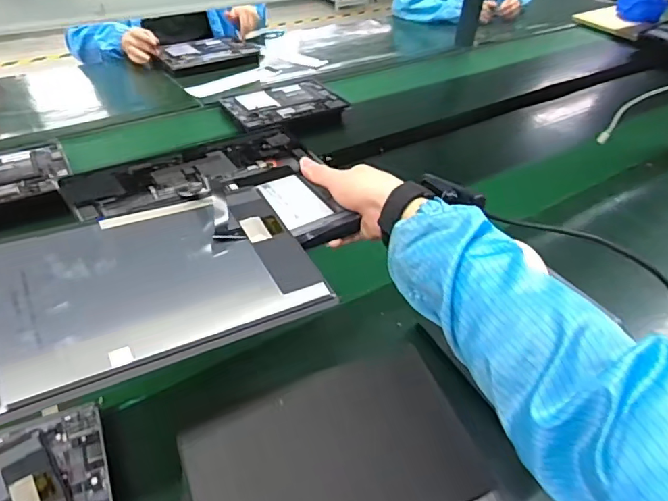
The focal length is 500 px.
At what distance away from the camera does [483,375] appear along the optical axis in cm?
37.6

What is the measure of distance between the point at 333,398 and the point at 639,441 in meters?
0.252

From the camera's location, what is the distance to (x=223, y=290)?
0.399 metres

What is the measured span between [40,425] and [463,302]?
0.434 m

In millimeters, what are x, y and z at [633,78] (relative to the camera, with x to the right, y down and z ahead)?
(695, -399, 1190)

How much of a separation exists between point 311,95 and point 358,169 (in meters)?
0.675

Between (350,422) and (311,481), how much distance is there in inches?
2.35

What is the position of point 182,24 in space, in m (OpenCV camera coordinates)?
(-0.450, -0.671, 1.458)

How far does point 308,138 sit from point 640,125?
77.1cm

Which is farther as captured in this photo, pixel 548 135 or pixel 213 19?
pixel 213 19

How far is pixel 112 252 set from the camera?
39.7 cm

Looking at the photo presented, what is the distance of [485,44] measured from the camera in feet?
5.294

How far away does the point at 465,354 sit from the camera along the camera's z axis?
0.391m

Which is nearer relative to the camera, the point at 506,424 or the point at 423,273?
the point at 506,424

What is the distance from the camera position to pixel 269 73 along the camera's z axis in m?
1.267

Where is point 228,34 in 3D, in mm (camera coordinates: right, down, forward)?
(-321, -658, 1499)

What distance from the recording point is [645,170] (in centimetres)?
107.0

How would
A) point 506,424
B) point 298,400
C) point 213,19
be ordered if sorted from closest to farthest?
point 506,424 < point 298,400 < point 213,19

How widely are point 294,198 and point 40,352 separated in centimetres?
26.6

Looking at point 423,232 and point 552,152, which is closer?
point 423,232

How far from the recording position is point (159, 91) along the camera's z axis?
1326 millimetres

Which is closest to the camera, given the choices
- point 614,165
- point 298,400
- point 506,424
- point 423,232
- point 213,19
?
point 506,424

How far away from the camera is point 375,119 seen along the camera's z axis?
1.735m
